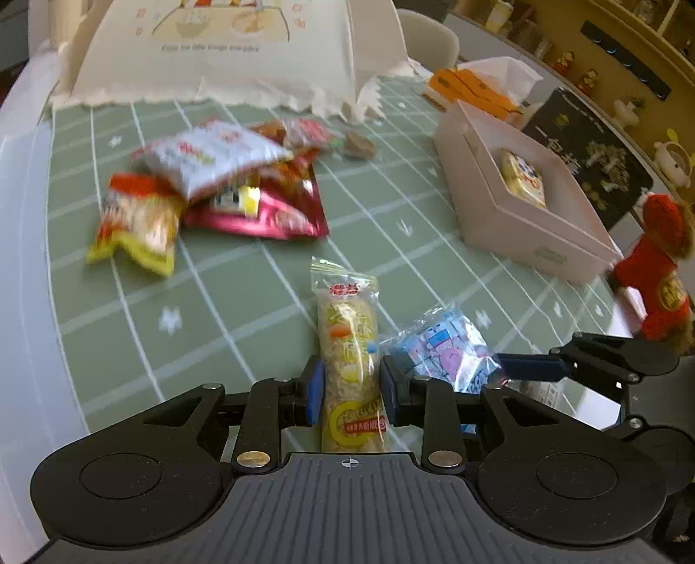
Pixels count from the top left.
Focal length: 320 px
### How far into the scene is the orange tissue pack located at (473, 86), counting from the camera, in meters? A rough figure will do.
0.44 m

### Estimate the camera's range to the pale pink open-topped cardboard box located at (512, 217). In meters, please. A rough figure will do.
0.25 m

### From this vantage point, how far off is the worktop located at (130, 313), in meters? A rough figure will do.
0.16 m

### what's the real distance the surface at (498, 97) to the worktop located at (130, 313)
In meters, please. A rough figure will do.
0.57 m

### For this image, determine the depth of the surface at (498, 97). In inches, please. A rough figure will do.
17 in

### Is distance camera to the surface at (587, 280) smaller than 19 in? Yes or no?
yes

